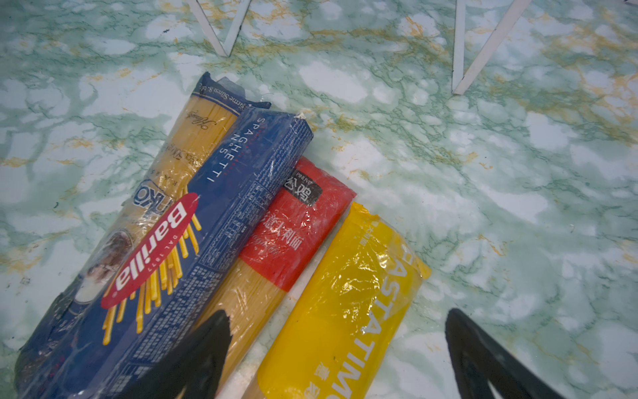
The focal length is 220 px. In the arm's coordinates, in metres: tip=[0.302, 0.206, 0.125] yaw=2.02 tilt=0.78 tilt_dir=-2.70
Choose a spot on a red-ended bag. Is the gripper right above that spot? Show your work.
Red-ended bag: at (296, 220)
Going straight down, the gripper lands at: (334, 298)
Gap right in the picture ≈ -0.032 m
Gap up in the picture ≈ 0.058 m
Picture right, in the arm's axes = (cos(yaw), sin(yaw)) = (cos(2.02), sin(2.02)) = (-0.434, 0.901)
Picture up, in the arm's axes = (-sin(yaw), cos(yaw)) = (-0.901, -0.434)
Move = gap right × picture right + gap up × picture up = -0.032 × (-0.434, 0.901) + 0.058 × (-0.901, -0.434) = (-0.038, -0.054) m
Goal = tip + move = (0.302, 0.206) + (-0.038, -0.054) = (0.264, 0.152) m
Distance to move = √((-0.038)² + (-0.054)²) = 0.066 m
Lined up (within 0.02 m)? 0.066 ≥ 0.02, so no
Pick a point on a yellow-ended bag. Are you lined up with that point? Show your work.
Yellow-ended bag: at (345, 310)
Going straight down, the gripper lands at: (334, 298)
Gap right in the picture ≈ 0.008 m
Gap up in the picture ≈ -0.008 m
Picture right, in the arm's axes = (cos(yaw), sin(yaw)) = (cos(2.02), sin(2.02)) = (-0.434, 0.901)
Picture up, in the arm's axes = (-sin(yaw), cos(yaw)) = (-0.901, -0.434)
Move = gap right × picture right + gap up × picture up = 0.008 × (-0.434, 0.901) + (-0.008) × (-0.901, -0.434) = (0.004, 0.011) m
Goal = tip + move = (0.302, 0.206) + (0.004, 0.011) = (0.306, 0.217) m
Distance to move = √(0.004² + 0.011²) = 0.012 m
Lined up (within 0.02 m)? 0.012 < 0.02, so yes
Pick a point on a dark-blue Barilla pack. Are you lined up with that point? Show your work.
Dark-blue Barilla pack: at (207, 242)
Going straight down, the gripper lands at: (334, 298)
Gap right in the picture ≈ -0.087 m
Gap up in the picture ≈ 0.036 m
Picture right, in the arm's axes = (cos(yaw), sin(yaw)) = (cos(2.02), sin(2.02)) = (-0.434, 0.901)
Picture up, in the arm's axes = (-sin(yaw), cos(yaw)) = (-0.901, -0.434)
Move = gap right × picture right + gap up × picture up = -0.087 × (-0.434, 0.901) + 0.036 × (-0.901, -0.434) = (0.005, -0.094) m
Goal = tip + move = (0.302, 0.206) + (0.005, -0.094) = (0.307, 0.112) m
Distance to move = √(0.005² + (-0.094)²) = 0.094 m
Lined up (within 0.02 m)? 0.094 ≥ 0.02, so no
